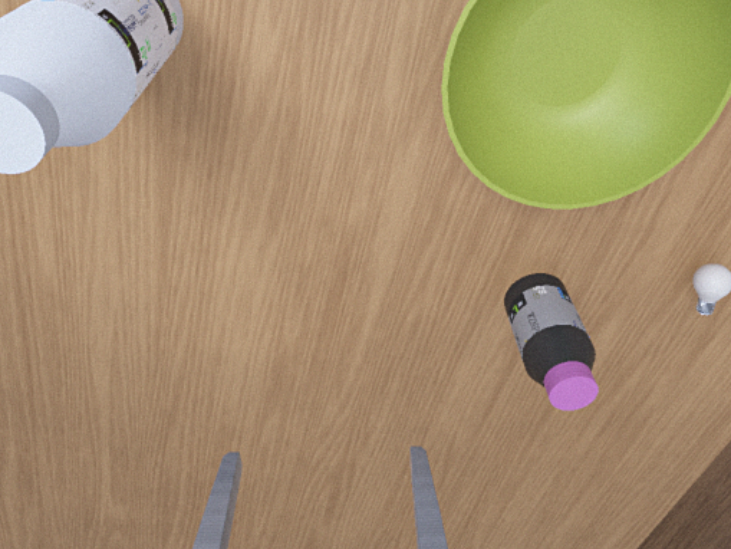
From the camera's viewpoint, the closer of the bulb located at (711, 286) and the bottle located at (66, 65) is the bottle.
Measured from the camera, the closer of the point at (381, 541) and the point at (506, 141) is the point at (506, 141).
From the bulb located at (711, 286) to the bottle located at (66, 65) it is 41.1 centimeters.
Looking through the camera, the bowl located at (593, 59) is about 34.7 centimeters away.
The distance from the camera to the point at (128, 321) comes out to 45.7 centimeters.
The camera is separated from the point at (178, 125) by 36.9 centimeters.
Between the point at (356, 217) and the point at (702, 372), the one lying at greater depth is the point at (702, 372).
